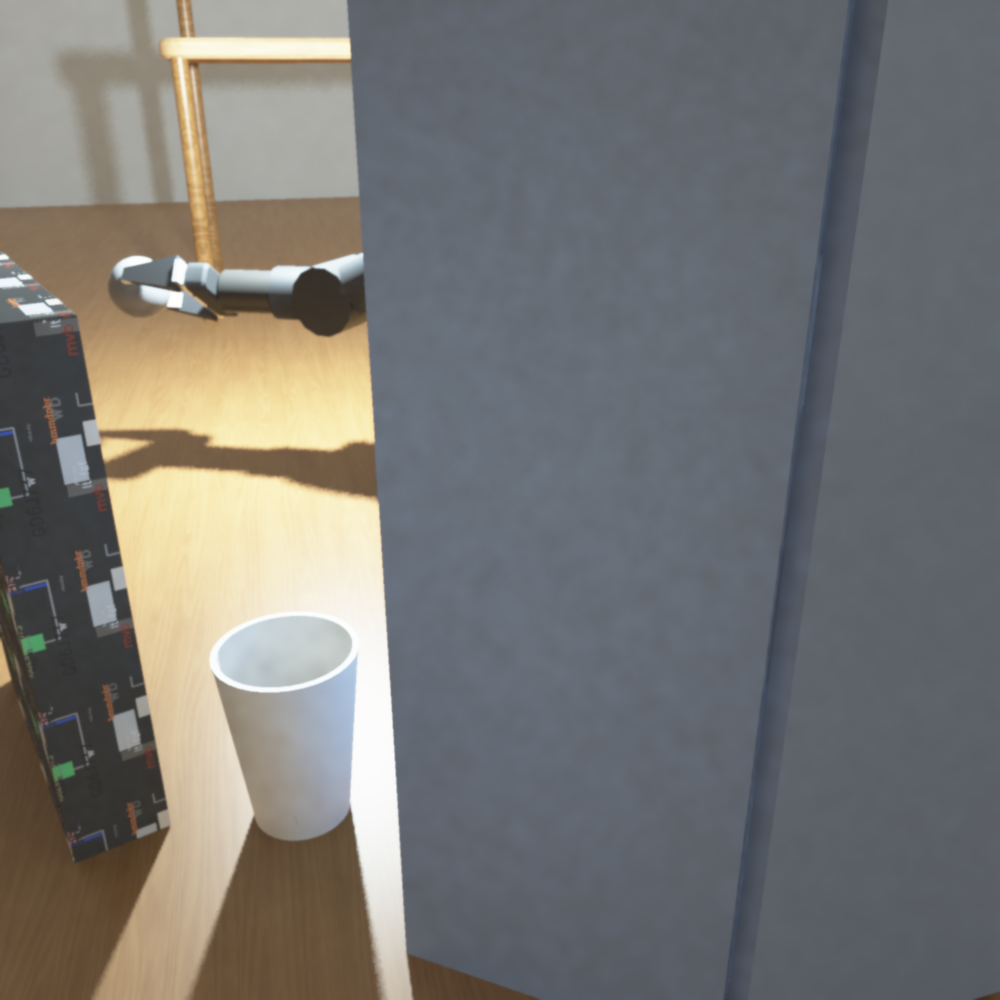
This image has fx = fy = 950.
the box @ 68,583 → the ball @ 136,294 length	62 centimeters.
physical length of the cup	13 centimeters.
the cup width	7 centimeters.
